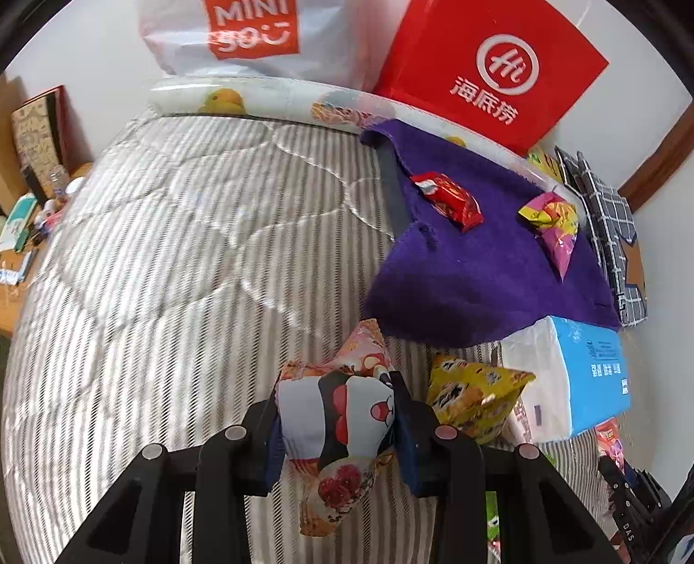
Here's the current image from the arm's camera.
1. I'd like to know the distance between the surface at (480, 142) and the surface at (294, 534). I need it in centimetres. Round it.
39 centimetres or so.
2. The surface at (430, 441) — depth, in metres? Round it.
It's about 0.07 metres away.
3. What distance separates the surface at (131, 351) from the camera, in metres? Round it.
Depth: 0.13 metres.
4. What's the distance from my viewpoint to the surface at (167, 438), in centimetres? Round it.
Depth: 11 centimetres.
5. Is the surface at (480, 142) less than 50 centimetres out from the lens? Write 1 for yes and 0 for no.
1
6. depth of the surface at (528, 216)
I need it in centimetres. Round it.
Depth: 28 centimetres.
